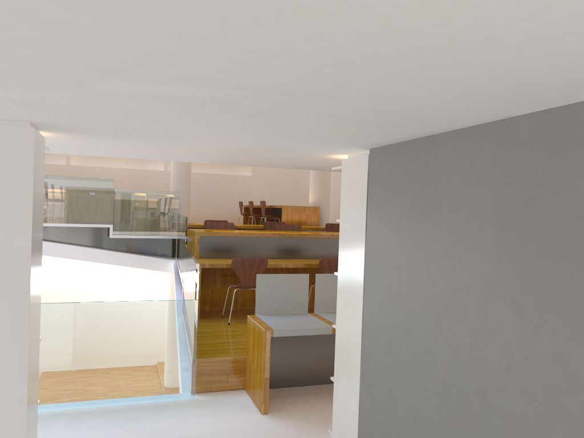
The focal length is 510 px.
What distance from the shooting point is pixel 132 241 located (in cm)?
882

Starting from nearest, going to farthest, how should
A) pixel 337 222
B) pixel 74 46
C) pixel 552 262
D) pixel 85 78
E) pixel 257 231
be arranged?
pixel 74 46 < pixel 85 78 < pixel 552 262 < pixel 257 231 < pixel 337 222

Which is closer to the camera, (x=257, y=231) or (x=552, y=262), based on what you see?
(x=552, y=262)

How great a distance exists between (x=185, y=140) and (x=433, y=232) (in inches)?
53.4

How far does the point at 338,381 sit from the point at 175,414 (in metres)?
1.29

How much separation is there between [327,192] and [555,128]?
8701mm

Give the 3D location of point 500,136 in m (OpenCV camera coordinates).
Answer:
(0.74, -0.30, 1.80)

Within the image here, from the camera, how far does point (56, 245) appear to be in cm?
810

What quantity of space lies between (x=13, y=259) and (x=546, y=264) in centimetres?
212

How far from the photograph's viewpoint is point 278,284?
419 cm

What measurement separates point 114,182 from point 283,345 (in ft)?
29.6

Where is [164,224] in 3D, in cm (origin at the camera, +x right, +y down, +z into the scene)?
(-222, 10, 879)

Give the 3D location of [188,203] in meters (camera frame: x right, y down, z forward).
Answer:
(-2.20, -0.33, 10.75)

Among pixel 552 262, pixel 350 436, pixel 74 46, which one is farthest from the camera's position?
pixel 350 436

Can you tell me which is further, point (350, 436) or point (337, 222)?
point (337, 222)

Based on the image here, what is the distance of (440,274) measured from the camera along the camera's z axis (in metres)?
2.11

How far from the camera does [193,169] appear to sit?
504 inches

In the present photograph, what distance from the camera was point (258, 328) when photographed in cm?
379

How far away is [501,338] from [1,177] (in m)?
2.12

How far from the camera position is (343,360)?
9.83 ft

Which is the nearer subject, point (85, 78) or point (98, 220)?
point (85, 78)

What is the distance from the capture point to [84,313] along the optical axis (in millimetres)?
3615

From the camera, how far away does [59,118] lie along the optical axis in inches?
84.0
